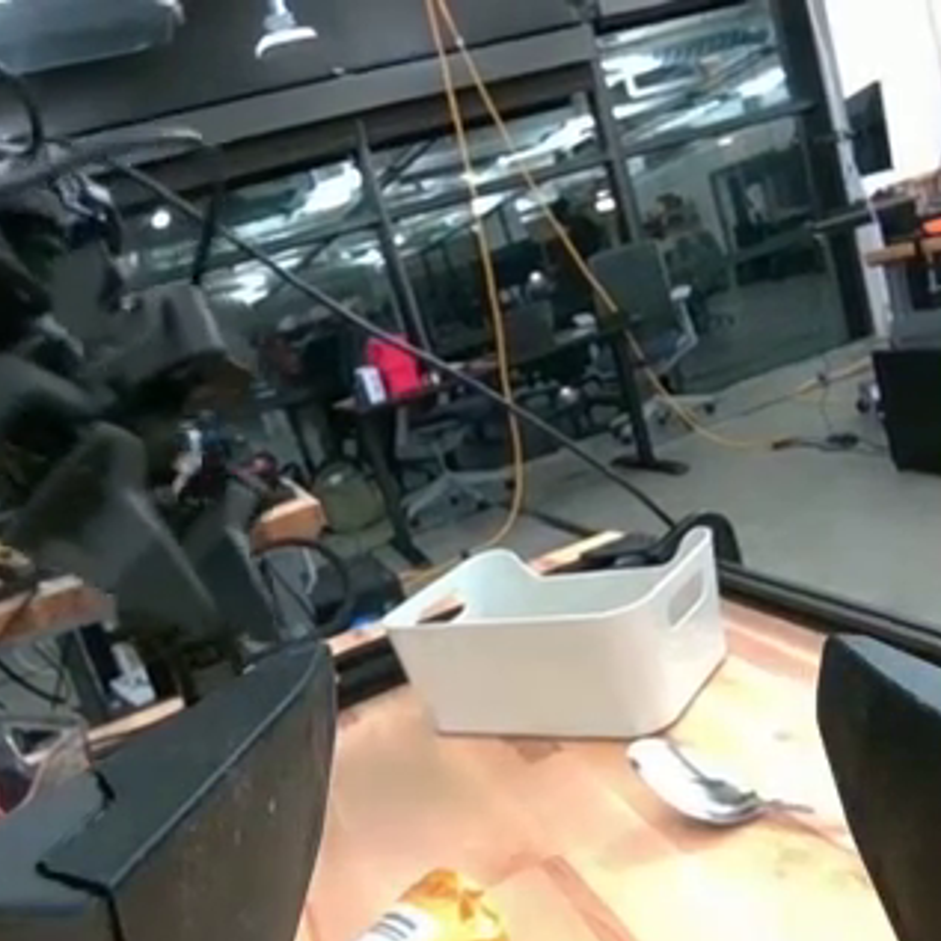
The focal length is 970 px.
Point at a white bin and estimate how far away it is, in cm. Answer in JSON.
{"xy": [574, 654], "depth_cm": 54.8}
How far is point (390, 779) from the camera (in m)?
0.595
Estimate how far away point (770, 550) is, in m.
3.317
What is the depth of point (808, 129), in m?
5.130
